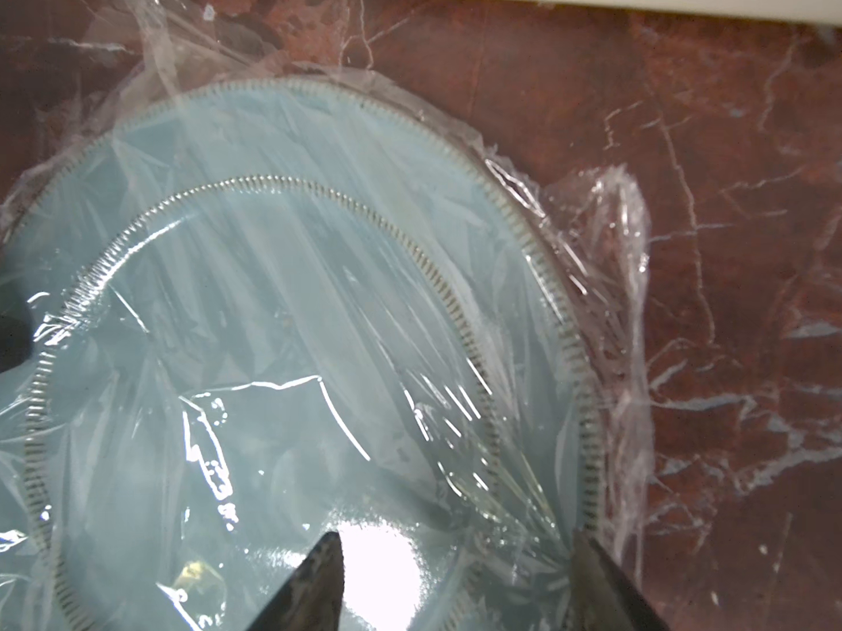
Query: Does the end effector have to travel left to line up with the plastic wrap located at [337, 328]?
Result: Yes.
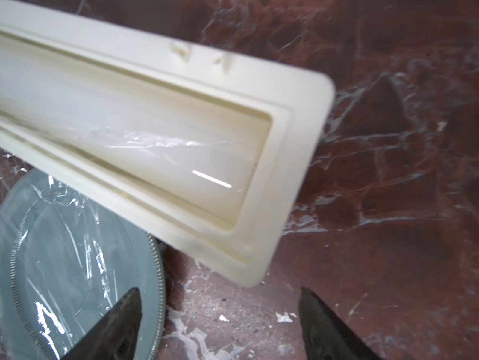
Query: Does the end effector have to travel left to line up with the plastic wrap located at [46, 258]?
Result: Yes.
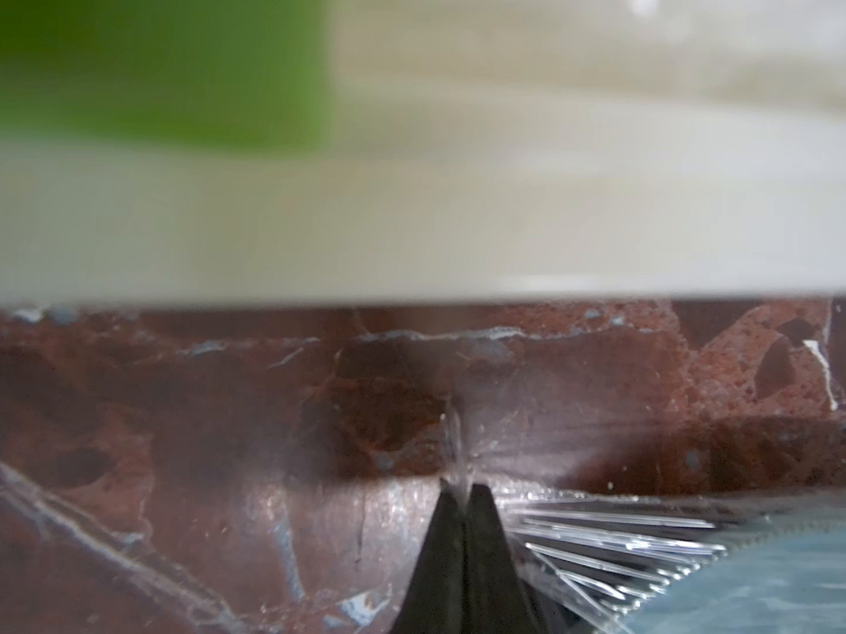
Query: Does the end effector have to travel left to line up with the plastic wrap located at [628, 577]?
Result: No.
